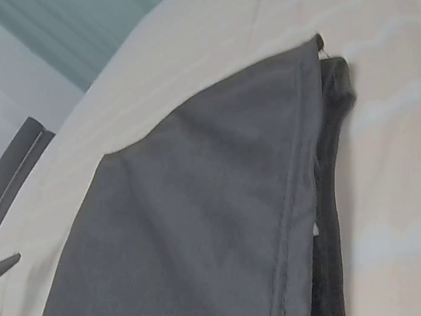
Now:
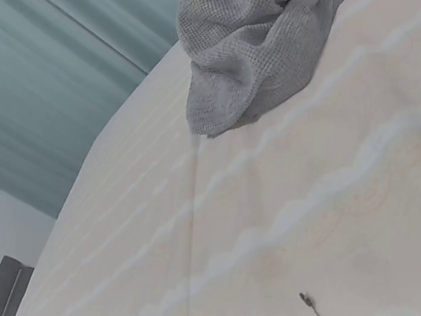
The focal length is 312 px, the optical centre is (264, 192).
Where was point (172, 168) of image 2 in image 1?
[237, 13]
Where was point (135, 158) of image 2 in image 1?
[198, 17]
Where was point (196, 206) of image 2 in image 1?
[256, 26]
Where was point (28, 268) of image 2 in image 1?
[49, 131]
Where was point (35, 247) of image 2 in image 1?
[60, 114]
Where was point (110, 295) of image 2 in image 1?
[170, 87]
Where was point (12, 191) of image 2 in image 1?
[48, 58]
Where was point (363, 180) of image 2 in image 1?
[361, 0]
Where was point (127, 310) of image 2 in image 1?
[188, 86]
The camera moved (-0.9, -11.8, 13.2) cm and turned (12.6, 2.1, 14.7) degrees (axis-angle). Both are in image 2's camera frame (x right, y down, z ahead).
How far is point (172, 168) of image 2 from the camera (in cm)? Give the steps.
In image 1: (237, 13)
Lens distortion: too large to triangulate
Depth by eye ~ 33.2 cm
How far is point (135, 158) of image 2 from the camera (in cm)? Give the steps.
In image 1: (198, 17)
Lens distortion: too large to triangulate
Depth by eye ~ 50.2 cm
